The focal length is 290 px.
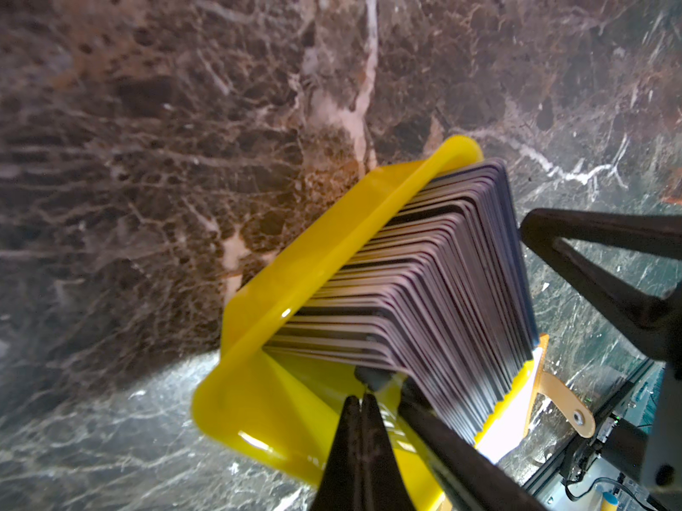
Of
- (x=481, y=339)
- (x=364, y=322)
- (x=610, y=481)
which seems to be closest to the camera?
(x=364, y=322)

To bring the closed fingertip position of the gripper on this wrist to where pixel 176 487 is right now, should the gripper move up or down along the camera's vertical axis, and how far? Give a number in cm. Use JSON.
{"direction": "down", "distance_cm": 3.2}

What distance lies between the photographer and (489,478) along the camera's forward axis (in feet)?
0.21

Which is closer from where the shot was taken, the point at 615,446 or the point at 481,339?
the point at 481,339

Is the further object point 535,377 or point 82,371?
point 535,377

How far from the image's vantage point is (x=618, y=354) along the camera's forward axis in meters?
0.38

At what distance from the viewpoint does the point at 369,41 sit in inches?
3.77

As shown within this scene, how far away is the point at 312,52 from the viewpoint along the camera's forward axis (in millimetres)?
89

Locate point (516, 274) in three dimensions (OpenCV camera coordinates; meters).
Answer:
(0.059, 0.006, 0.093)

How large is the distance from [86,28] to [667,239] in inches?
6.76

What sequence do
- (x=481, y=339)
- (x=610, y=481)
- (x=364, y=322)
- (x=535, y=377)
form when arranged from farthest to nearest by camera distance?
(x=610, y=481)
(x=535, y=377)
(x=481, y=339)
(x=364, y=322)

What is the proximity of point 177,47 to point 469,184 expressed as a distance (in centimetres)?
8.3

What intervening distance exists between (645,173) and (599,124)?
0.12m

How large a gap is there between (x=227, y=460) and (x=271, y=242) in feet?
0.28

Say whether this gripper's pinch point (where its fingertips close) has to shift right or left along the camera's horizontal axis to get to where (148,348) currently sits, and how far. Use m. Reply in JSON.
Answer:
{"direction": "left", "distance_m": 0.064}

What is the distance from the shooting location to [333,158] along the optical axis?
102 millimetres

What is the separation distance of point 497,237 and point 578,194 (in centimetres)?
17.3

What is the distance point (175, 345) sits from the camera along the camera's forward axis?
97 millimetres

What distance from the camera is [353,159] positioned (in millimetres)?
106

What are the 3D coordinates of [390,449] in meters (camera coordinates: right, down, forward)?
(0.012, 0.044, 0.071)

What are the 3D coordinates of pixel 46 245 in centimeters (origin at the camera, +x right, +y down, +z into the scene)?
(-7.2, -0.2, 7.5)

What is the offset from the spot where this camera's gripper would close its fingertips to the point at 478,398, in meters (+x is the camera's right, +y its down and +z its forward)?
(0.044, 0.000, 0.006)

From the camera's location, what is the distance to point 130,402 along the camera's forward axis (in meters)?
0.10

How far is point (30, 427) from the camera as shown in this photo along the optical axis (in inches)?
3.38

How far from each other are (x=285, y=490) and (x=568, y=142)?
24.4 centimetres

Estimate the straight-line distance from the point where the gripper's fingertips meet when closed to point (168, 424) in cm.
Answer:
6.5

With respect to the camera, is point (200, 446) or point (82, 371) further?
point (200, 446)
